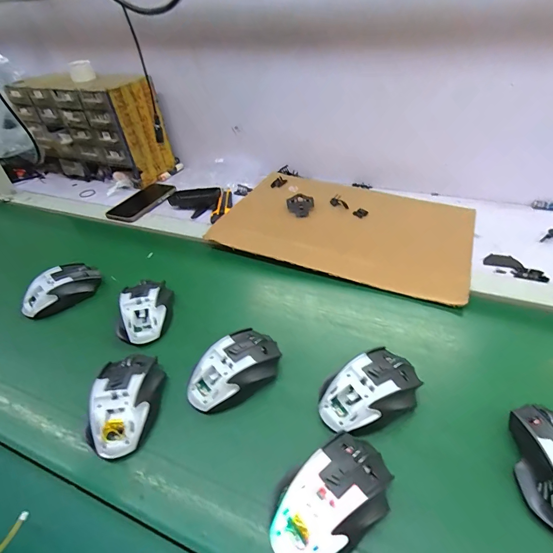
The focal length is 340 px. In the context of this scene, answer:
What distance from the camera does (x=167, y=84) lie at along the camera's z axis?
817mm

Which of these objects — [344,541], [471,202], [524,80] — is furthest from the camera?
[471,202]

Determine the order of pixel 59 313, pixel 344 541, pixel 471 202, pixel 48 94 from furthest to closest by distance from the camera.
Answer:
pixel 48 94 → pixel 471 202 → pixel 59 313 → pixel 344 541

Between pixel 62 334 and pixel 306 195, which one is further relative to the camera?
pixel 306 195

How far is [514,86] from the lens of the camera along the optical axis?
0.594 m

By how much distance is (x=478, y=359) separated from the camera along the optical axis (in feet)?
1.373

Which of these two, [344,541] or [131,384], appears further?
[131,384]

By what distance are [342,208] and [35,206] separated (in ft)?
2.576

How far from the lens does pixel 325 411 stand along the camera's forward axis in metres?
0.362

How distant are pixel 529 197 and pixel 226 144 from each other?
82.3 cm

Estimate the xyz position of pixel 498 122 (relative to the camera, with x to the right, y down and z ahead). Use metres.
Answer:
(0.418, -0.289, 0.639)

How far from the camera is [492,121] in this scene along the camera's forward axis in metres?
0.643

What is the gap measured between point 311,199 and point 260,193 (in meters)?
0.118

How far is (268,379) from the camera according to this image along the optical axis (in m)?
0.400

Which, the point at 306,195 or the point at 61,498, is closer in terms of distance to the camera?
the point at 61,498

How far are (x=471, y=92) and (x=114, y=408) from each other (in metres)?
0.782

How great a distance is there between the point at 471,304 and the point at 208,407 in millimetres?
374

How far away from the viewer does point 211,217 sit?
68.7 centimetres

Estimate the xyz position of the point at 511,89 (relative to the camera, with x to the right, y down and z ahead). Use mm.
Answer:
(415, -330, 599)

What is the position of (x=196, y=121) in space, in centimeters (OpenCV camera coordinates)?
(-23.2, -44.9, 97.8)

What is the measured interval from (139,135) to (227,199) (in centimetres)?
29.3

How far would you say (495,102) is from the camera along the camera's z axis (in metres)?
0.626

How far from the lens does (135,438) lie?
0.355m
